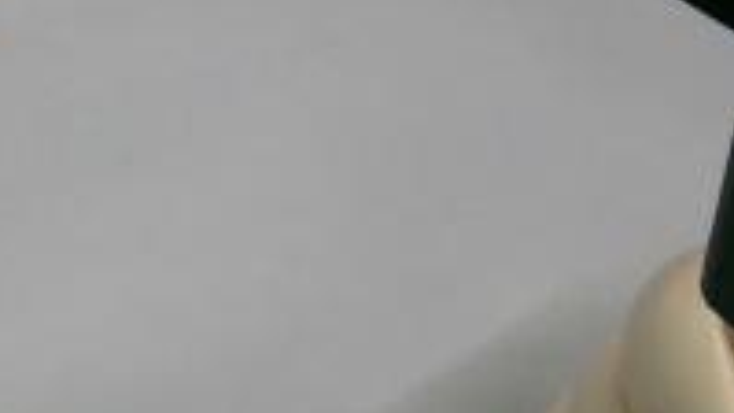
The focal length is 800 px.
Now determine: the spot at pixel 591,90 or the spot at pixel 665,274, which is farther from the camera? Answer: The more distant is the spot at pixel 591,90.
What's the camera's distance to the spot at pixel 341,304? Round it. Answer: The camera is 31 cm from the spot at pixel 341,304.
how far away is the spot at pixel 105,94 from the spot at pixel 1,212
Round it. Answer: It comes to 8 cm.
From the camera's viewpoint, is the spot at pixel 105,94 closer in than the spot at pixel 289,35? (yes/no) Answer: yes
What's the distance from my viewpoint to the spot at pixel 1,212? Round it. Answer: Looks like 29 cm.
